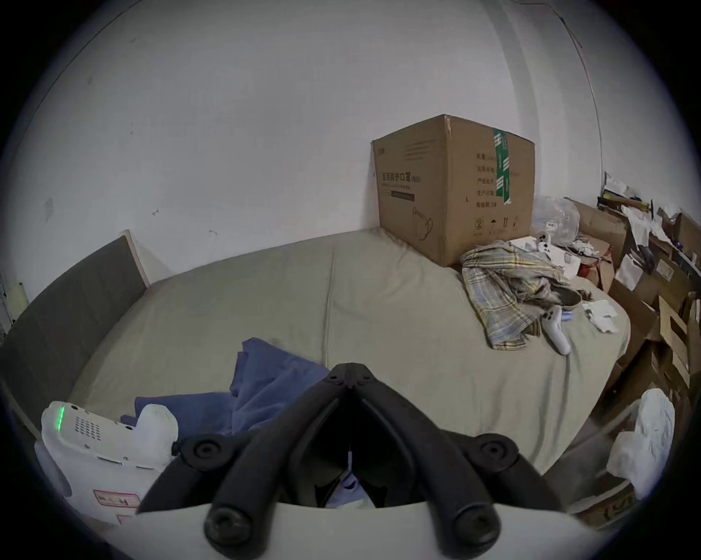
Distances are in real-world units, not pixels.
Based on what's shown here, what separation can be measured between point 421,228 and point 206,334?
0.79 m

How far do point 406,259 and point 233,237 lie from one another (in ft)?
2.87

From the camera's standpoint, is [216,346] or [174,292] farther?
[174,292]

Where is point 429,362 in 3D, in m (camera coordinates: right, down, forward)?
(0.142, 0.147, 0.337)

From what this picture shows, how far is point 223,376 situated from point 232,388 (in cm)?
4.7

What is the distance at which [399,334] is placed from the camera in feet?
1.34

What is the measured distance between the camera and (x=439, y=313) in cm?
44.9

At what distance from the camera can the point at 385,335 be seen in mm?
410

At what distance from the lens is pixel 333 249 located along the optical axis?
2.882 feet

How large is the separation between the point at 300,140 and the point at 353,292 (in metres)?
0.82

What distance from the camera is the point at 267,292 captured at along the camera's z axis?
2.028 feet

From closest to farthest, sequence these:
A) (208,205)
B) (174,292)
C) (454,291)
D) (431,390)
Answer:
(431,390) < (454,291) < (174,292) < (208,205)

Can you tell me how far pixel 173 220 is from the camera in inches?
32.34

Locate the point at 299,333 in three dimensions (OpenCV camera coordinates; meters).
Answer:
(-0.114, 0.118, 0.442)

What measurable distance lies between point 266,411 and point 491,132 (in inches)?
37.06

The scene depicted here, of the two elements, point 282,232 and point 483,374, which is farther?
point 282,232

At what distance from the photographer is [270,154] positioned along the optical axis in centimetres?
84.9

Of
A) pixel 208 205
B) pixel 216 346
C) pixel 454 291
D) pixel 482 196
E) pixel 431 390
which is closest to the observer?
pixel 431 390

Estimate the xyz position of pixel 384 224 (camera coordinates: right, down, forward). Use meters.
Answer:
(0.186, -0.308, 1.103)

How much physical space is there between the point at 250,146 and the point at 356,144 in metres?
0.54

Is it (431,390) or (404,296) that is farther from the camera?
(404,296)

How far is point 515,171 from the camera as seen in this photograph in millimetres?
543

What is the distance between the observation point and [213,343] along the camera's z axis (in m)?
0.43
